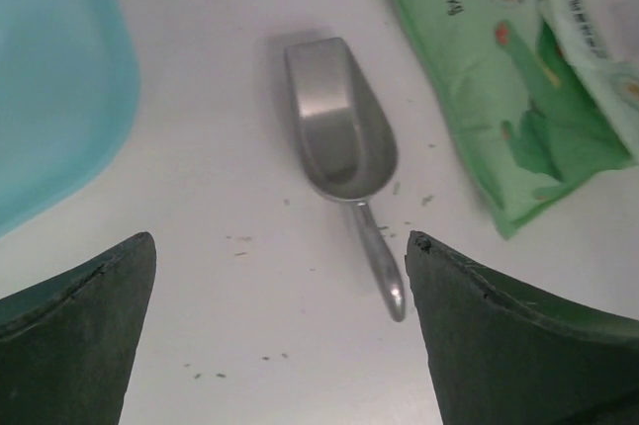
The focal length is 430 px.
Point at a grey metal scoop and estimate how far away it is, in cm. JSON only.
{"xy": [347, 142], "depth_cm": 36.3}
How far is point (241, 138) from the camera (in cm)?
36.2
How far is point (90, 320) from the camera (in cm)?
9.9
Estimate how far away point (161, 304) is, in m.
0.335
